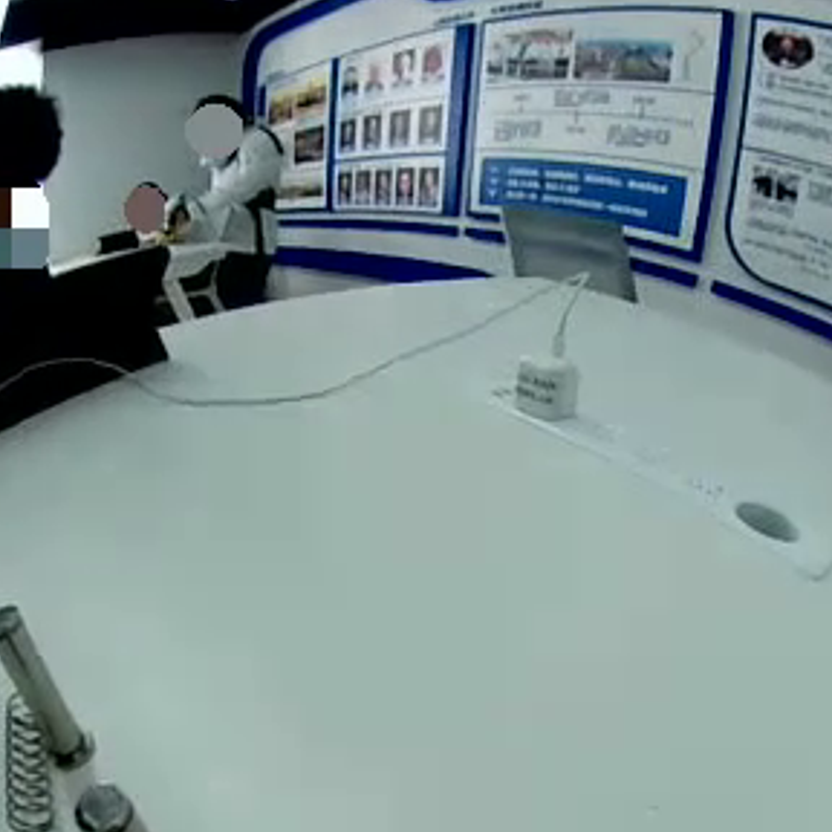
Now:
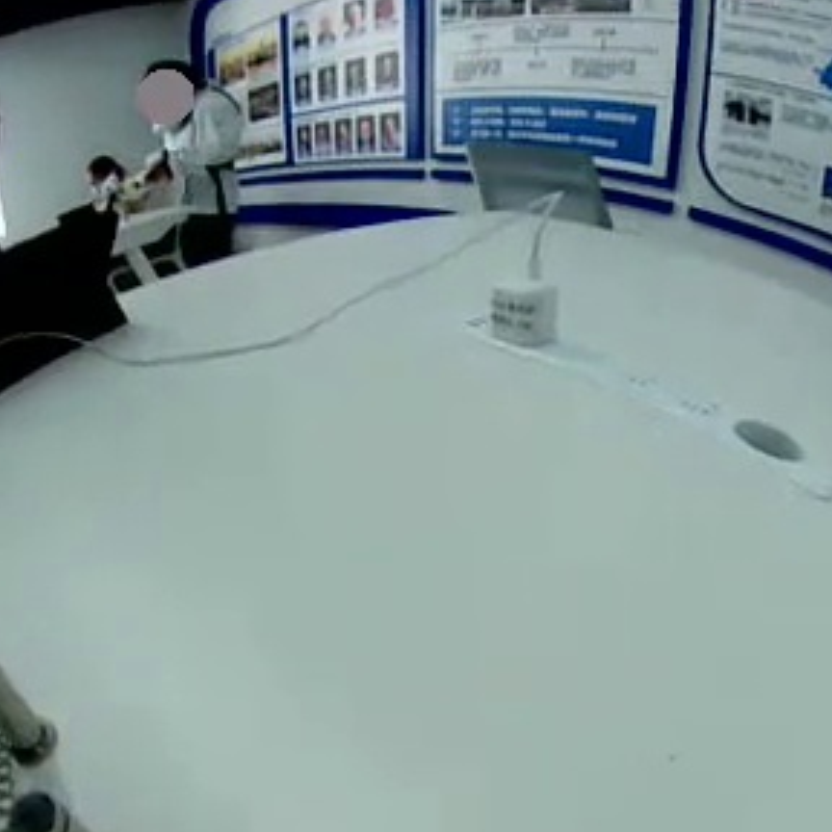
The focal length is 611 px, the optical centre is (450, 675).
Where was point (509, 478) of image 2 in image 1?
[525, 546]
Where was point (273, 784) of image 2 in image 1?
[297, 804]
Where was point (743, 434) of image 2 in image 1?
[743, 516]
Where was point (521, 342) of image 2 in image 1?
[542, 415]
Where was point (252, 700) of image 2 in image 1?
[282, 729]
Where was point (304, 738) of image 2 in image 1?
[328, 766]
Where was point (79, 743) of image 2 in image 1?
[116, 753]
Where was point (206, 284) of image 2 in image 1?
[245, 328]
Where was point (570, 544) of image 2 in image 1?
[576, 611]
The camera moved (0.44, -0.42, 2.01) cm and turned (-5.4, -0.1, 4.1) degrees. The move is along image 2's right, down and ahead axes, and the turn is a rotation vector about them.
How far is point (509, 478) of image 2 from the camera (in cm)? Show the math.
Match in image 1: (525, 546)
Lens distortion: too large to triangulate
Depth by eye ~ 24.1 cm
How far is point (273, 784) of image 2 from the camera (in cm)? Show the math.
Match in image 1: (297, 804)
Lens distortion: too large to triangulate
Depth by eye ~ 15.0 cm
